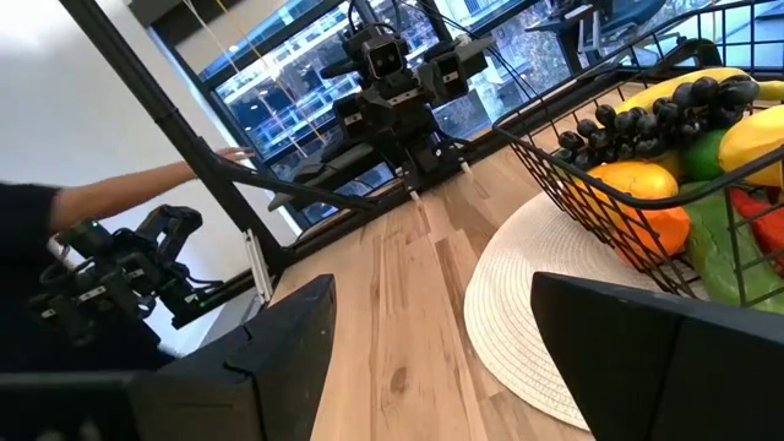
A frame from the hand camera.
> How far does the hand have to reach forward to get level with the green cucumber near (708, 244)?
14.0 centimeters
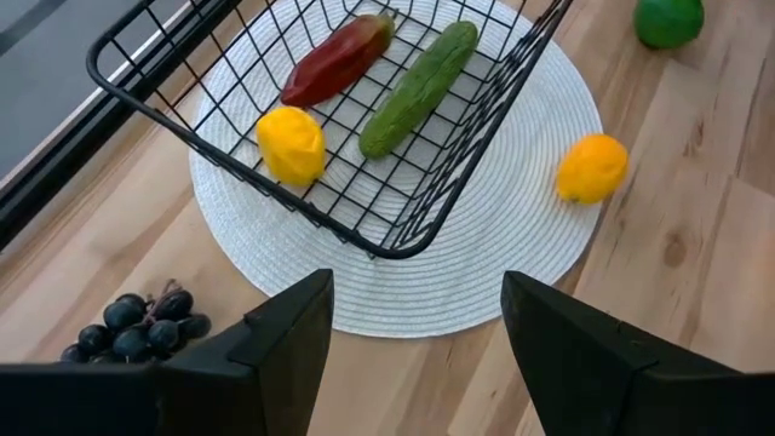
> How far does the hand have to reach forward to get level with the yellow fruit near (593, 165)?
20.9 centimeters
